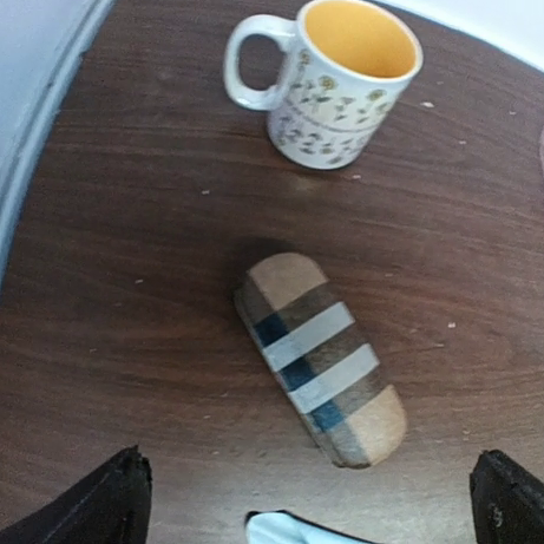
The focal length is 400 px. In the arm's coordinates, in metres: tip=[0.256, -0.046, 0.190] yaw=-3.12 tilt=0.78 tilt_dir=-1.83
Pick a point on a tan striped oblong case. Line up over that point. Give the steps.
Tan striped oblong case: pixel (314, 348)
Spot straight below the gripper: (243, 428)
Offset right in the image ~ 0.039 m
Offset up in the image ~ 0.054 m
Image right, in the arm's axes = (cos(yaw), sin(yaw)) = (cos(-3.12), sin(-3.12)) = (-1.000, -0.022)
Image up, in the arm's axes = (-sin(yaw), cos(yaw)) = (0.022, -1.000)
Move = offset right * image right + offset up * image up = 0.039 * (-1.000, -0.022) + 0.054 * (0.022, -1.000) = (-0.038, -0.055) m
Target = tip + move = (0.256, -0.046) + (-0.038, -0.055) = (0.218, -0.101) m
Distance to move = sqrt((-0.038)**2 + (-0.055)**2) = 0.067 m
Lined up already (within 0.02 m)? 0.067 >= 0.02, so no
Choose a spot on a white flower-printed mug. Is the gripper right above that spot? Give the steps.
White flower-printed mug: pixel (353, 57)
Spot straight below the gripper: (243, 428)
Offset right in the image ~ 0.059 m
Offset up in the image ~ 0.271 m
Image right, in the arm's axes = (cos(yaw), sin(yaw)) = (cos(-3.12), sin(-3.12)) = (-1.000, -0.022)
Image up, in the arm's axes = (-sin(yaw), cos(yaw)) = (0.022, -1.000)
Move = offset right * image right + offset up * image up = 0.059 * (-1.000, -0.022) + 0.271 * (0.022, -1.000) = (-0.053, -0.272) m
Target = tip + move = (0.256, -0.046) + (-0.053, -0.272) = (0.203, -0.318) m
Distance to move = sqrt((-0.053)**2 + (-0.272)**2) = 0.277 m
Lined up (within 0.02 m)? 0.277 >= 0.02, so no
